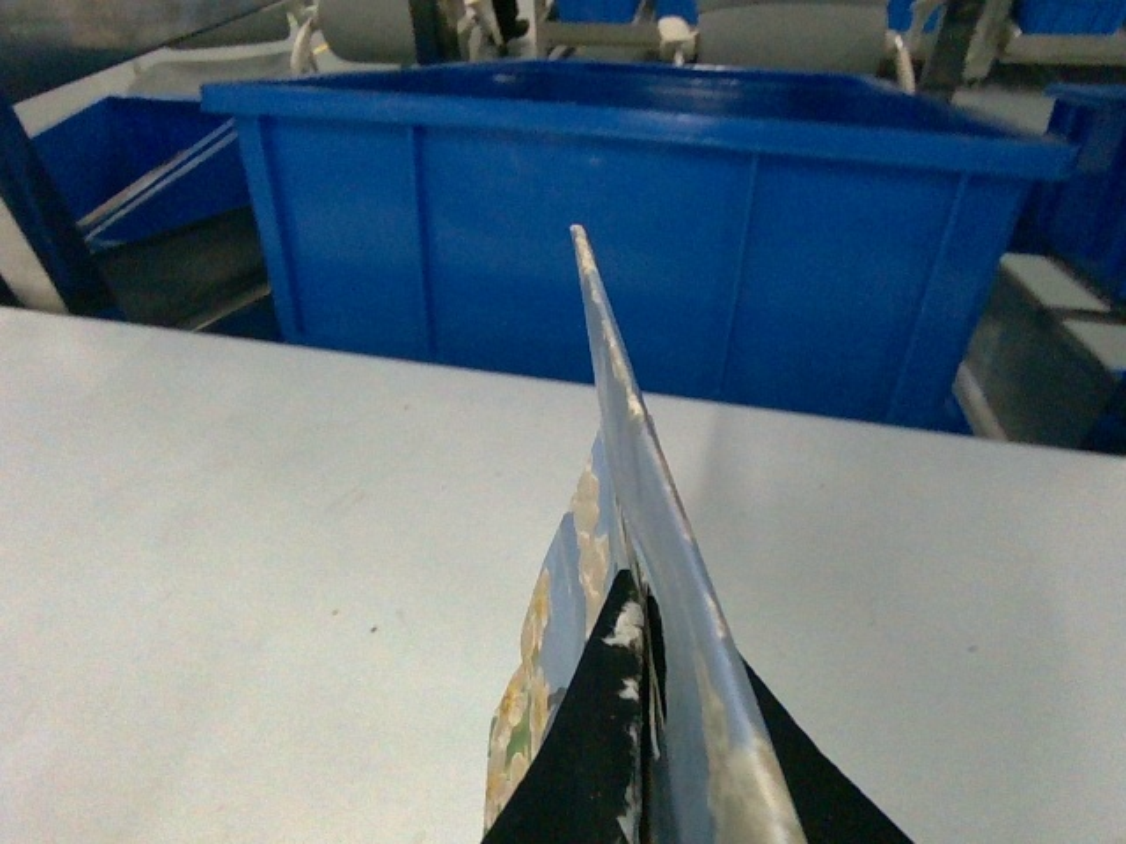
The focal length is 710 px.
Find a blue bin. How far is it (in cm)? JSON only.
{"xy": [669, 231], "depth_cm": 38.6}
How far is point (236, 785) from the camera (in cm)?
22.2
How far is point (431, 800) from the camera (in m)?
0.218
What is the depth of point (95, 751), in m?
0.230
